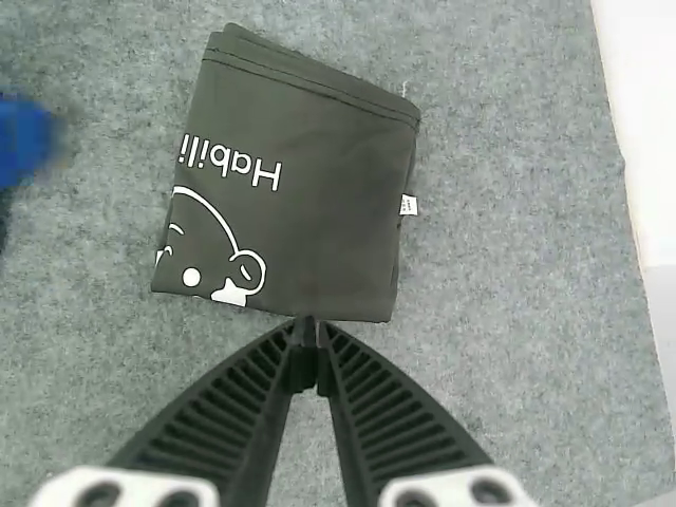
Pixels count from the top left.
Operator: For this image, determine the depth of the dark shirt at [297, 202]. Use a full sentence.
Robot: Relative to the camera, the dark shirt at [297, 202] sits at a depth of 0.321 meters.
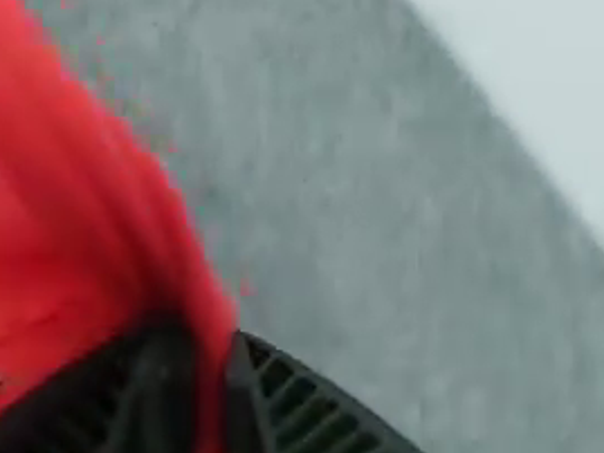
Operator: For this image, determine the depth of pixel [326, 135]. Use a full sentence.
Robot: Relative to the camera, pixel [326, 135] sits at a depth of 0.406 meters.
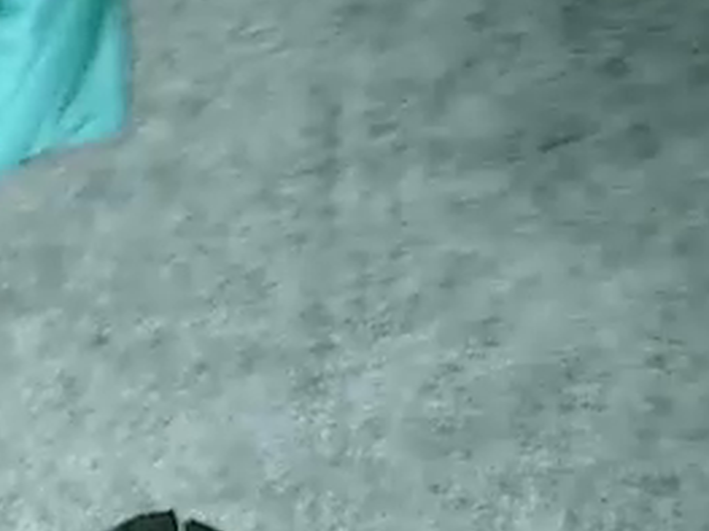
Operator: For this image, determine the depth of pixel [553, 254]. Use a full sentence.
Robot: Relative to the camera, pixel [553, 254] sits at a depth of 0.241 meters.
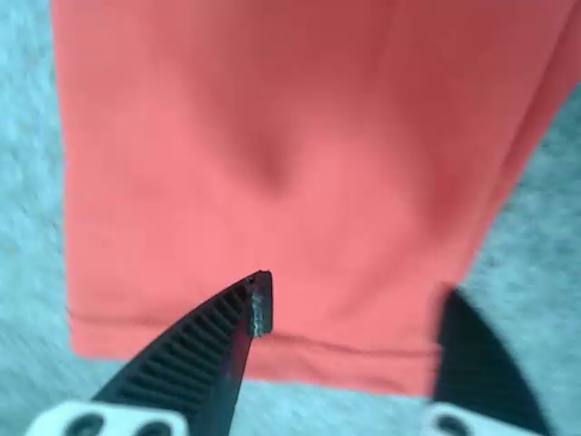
Operator: For this image, determine the depth of the red shirt at [273, 135]. Use a full sentence.
Robot: Relative to the camera, the red shirt at [273, 135] sits at a depth of 0.152 meters.
